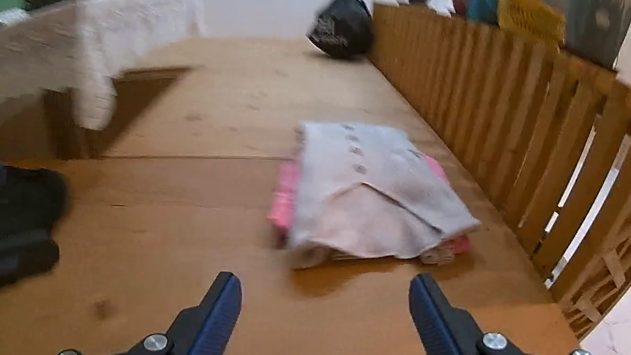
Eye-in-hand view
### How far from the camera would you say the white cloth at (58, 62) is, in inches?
Around 15.5in.

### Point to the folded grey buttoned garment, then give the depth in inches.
(373, 190), 17.0in

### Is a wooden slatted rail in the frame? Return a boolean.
True

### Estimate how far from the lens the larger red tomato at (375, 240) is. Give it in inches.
This photo doesn't show any larger red tomato.

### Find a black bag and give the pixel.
(340, 29)

